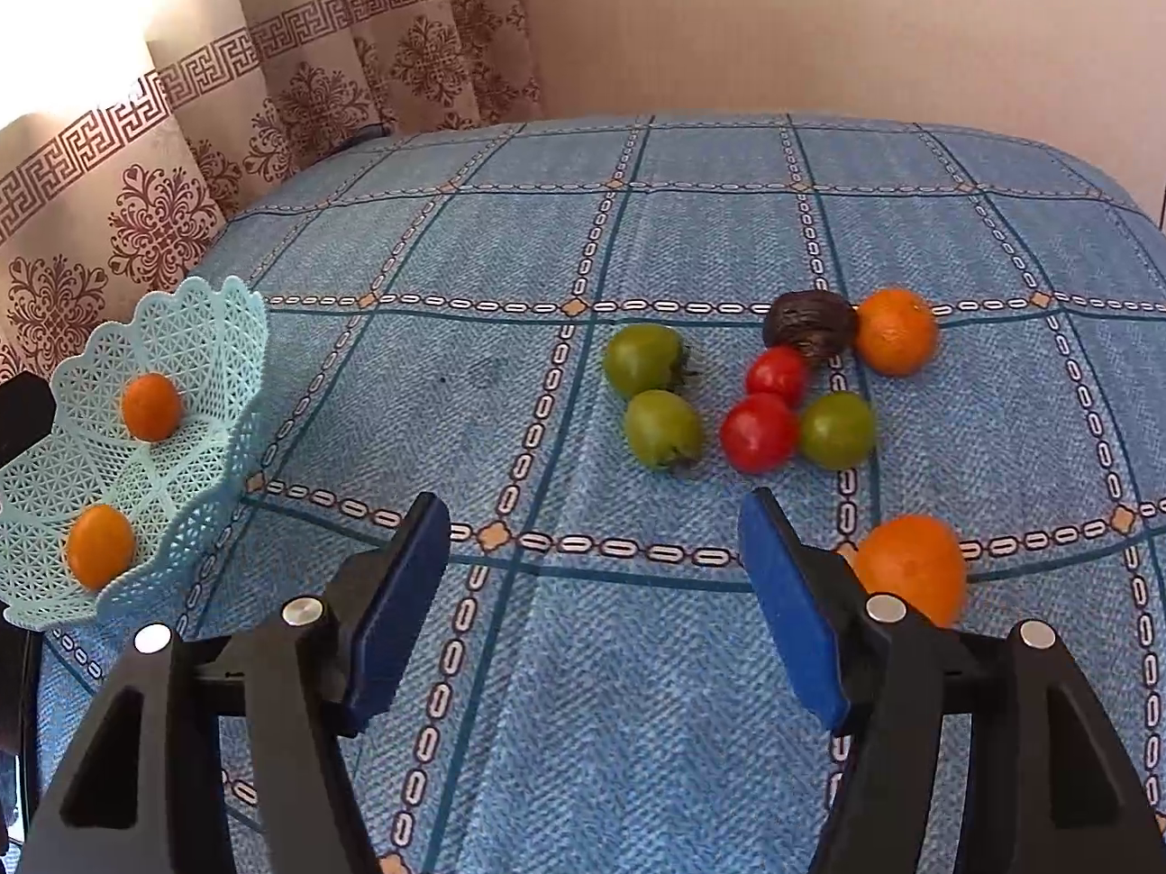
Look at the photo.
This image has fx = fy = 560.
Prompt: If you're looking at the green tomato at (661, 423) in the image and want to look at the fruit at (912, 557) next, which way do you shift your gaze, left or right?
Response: right

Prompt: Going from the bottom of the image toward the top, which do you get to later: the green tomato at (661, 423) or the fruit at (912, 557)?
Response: the green tomato

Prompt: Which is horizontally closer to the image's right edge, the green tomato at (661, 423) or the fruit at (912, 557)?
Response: the fruit

